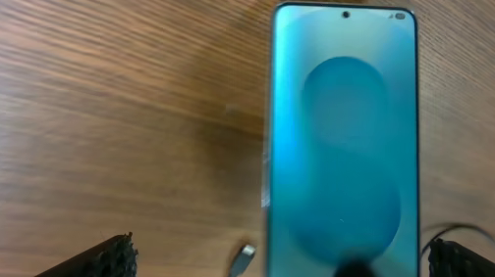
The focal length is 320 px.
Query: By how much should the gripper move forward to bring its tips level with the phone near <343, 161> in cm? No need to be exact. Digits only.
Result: 4
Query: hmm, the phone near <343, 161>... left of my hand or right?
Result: right
